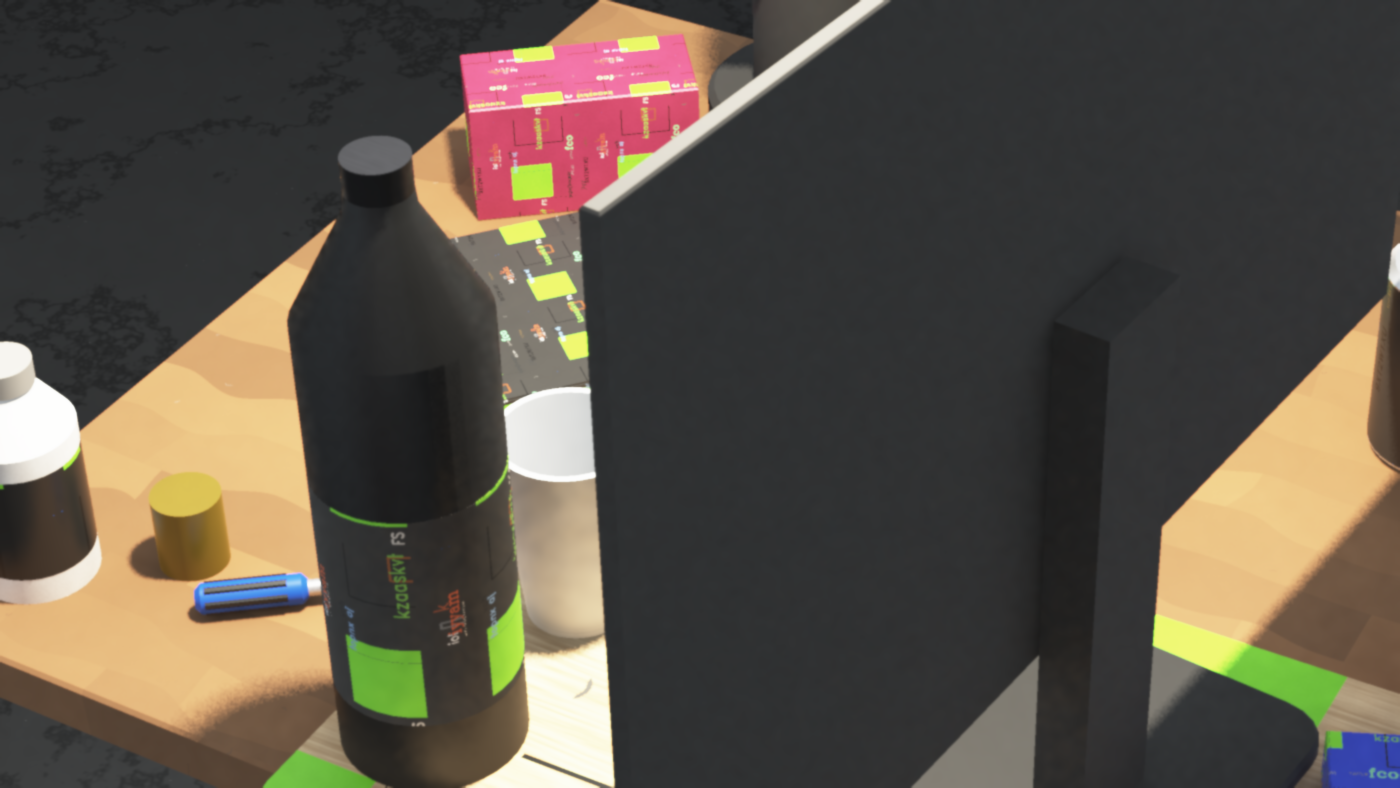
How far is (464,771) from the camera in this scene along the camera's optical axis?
1427 mm

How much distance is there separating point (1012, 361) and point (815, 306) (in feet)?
0.55

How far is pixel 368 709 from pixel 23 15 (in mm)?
2598

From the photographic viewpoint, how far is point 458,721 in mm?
1409

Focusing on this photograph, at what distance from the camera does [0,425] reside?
4.903 ft

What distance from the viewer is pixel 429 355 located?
129.5 cm

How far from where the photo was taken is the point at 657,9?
3.81m

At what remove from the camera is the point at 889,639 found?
1205 millimetres

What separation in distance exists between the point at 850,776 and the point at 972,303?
7.60 inches

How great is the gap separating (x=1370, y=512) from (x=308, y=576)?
0.53m

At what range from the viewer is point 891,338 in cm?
112.2

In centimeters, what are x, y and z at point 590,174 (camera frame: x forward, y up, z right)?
(180.4, 12.5, -6.2)

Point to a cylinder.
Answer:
(190, 526)

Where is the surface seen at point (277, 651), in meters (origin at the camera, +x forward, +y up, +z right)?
(1.512, -0.123, -0.202)

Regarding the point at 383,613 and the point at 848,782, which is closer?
the point at 848,782

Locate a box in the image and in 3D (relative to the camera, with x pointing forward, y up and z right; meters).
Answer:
[570,119], at (1.780, 0.155, -0.073)

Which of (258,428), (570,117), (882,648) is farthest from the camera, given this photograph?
(570,117)

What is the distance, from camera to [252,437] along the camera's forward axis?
1.65 meters

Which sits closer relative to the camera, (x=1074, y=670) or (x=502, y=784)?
(x=1074, y=670)
